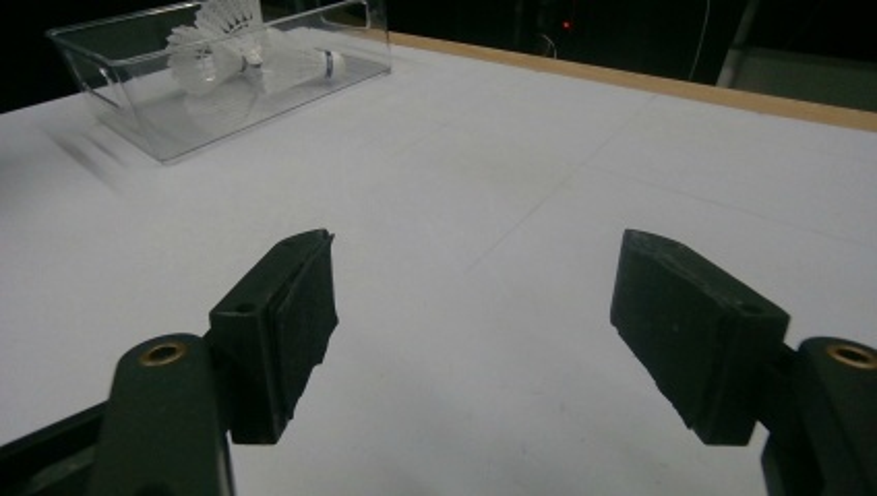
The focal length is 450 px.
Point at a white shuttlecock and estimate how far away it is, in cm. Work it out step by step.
Pixel: (205, 63)
Edge pixels: (177, 79), (212, 44)
Size in the image = sqrt((212 - 177)^2 + (79 - 44)^2) = 49 px
Actual size ≈ 3.5 cm
Distance = focal length * actual size / size in the image = 450 * 3.5 / 49 = 32.1 cm
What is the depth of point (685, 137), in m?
0.325
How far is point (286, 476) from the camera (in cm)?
15.4
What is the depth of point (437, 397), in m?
0.175
